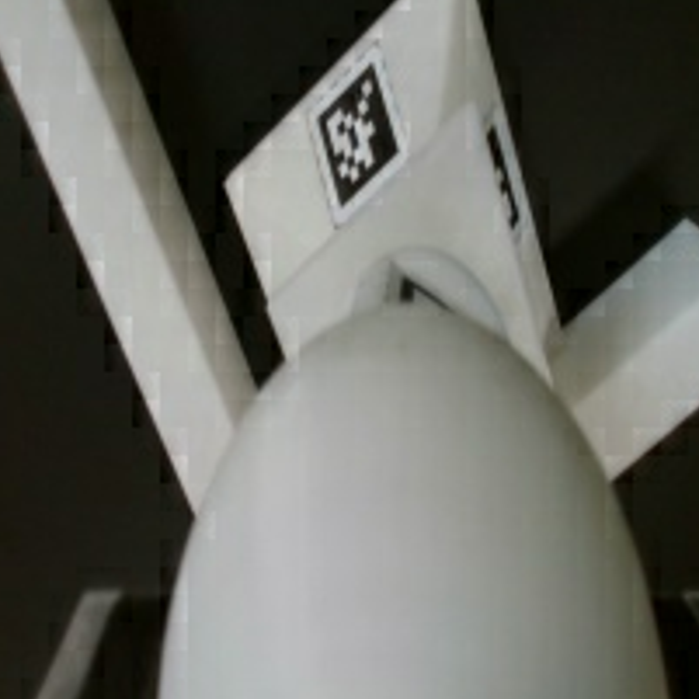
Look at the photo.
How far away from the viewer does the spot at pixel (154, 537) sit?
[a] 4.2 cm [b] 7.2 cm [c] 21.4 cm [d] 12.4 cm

c

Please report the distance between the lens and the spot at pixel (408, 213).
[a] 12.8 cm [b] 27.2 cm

a

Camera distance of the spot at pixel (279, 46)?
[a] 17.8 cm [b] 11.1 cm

a

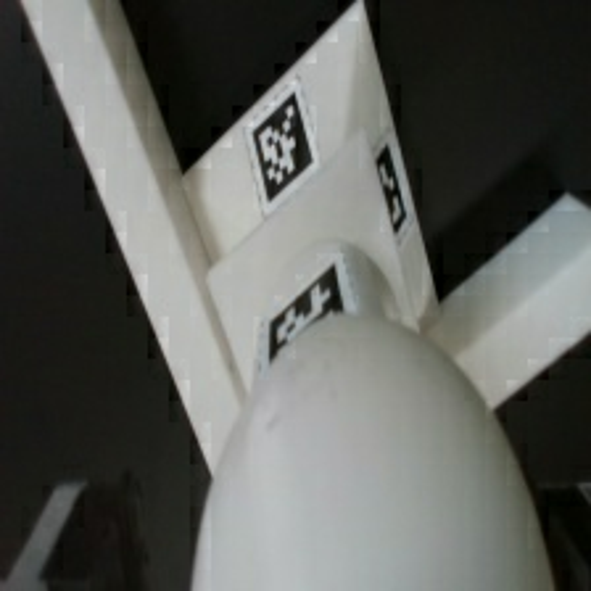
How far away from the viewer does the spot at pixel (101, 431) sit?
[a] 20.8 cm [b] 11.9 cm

a

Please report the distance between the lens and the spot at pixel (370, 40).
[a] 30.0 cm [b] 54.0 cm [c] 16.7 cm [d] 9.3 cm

c

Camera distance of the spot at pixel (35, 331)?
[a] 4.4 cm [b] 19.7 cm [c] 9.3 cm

b

